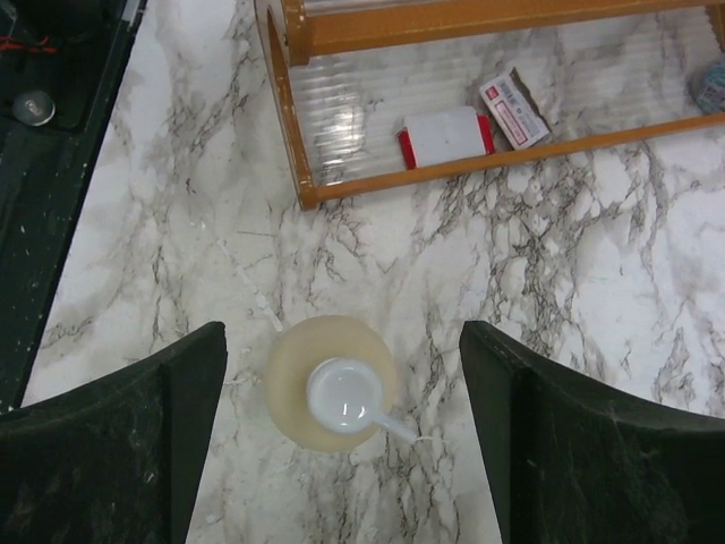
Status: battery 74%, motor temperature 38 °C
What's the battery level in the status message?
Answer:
74%
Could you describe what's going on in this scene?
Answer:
The camera looks down at a white marble-patterned surface with grey veins, where a round cream-coloured object with a white spouted top stands between two black gripper fingers. Above it is an orange-brown rack with a clear ribbed base, holding a white and red item and a small printed box. A dark surface runs along the left side.
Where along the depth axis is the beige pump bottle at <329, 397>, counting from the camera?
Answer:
approx. 175 mm
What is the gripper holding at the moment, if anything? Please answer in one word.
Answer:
Nothing
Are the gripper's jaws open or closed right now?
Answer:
Open
